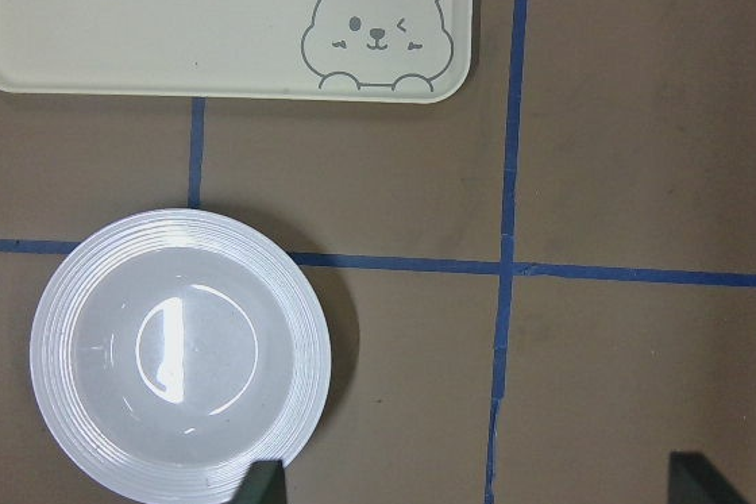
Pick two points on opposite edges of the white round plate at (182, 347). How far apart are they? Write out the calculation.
Physical size ≈ 22.4 cm
Edges: (52, 433), (305, 278)
Size in the image = sqrt((305 - 52)^2 + (433 - 278)^2) = 297 px
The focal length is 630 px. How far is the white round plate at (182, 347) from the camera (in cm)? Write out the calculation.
Distance from the camera = focal length * physical size / size in the image = 630 * 22.4 / 297 = 47.5 cm
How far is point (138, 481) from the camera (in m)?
0.47
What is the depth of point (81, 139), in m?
0.49
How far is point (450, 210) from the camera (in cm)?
48.8
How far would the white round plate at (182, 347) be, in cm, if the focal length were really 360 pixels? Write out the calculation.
Distance from the camera = focal length * physical size / size in the image = 360 * 22.4 / 297 = 27.2 cm
